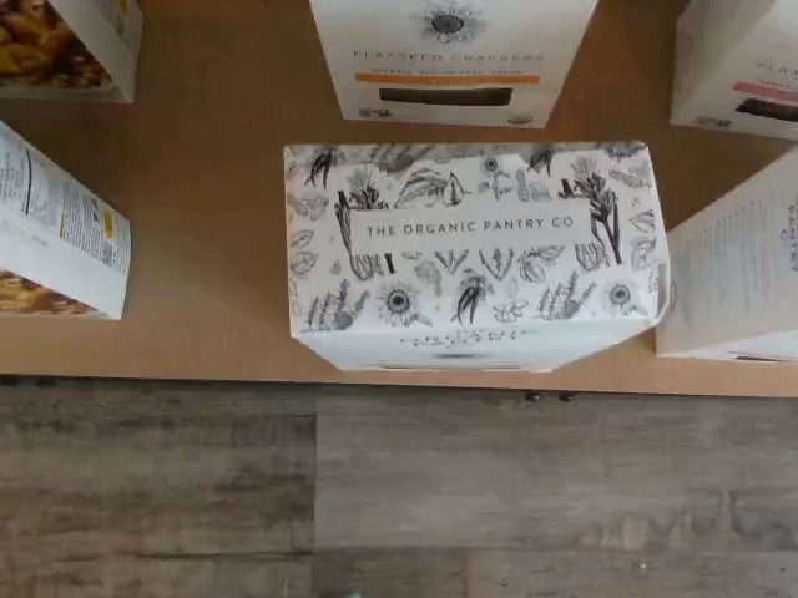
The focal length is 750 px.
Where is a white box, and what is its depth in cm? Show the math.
Position in the image: (483, 62)
Edge pixels: (328, 64), (570, 64)
Apparent span = 570 - 328 = 242 px
Physical span ≈ 11.8 cm
Depth = focal length × physical span / apparent span = 750 × 11.8 / 242 = 36.6 cm
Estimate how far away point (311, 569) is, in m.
0.472
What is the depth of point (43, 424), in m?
0.486
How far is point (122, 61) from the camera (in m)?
0.420
